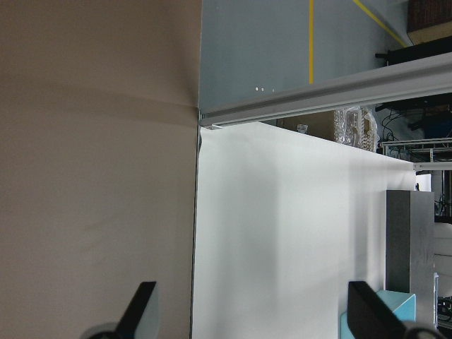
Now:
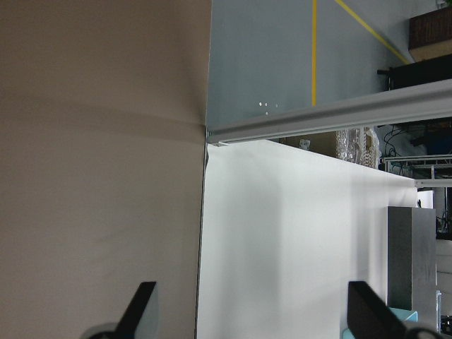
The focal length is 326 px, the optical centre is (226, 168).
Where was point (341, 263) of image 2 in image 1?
[339, 248]
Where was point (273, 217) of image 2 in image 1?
[270, 202]
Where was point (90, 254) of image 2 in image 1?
[79, 242]
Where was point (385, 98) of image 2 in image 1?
[386, 72]
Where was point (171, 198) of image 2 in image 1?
[164, 183]
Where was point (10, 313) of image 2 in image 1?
out of view
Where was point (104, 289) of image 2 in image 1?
[95, 278]
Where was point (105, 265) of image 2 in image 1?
[95, 254]
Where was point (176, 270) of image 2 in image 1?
[170, 257]
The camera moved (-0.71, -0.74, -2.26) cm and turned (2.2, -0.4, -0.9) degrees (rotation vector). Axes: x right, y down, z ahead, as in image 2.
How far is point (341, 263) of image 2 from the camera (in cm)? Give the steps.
Same point in image 1: (339, 248)
Lens distortion: small
Without the rotation = (339, 248) rotated by (-2.2, 0.4, 0.9) degrees = (341, 263)
Disparity in x = 341 − 341 = 0 px, too small to triangulate
Depth by eye ≈ 103.4 cm
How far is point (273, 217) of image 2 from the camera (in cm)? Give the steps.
Same point in image 1: (270, 202)
Lens distortion: small
Without the rotation = (270, 202) rotated by (-2.2, 0.4, 0.9) degrees = (272, 215)
Disparity in y = 215 − 217 = -2 px, too small to triangulate
Depth by eye ≈ 81.4 cm
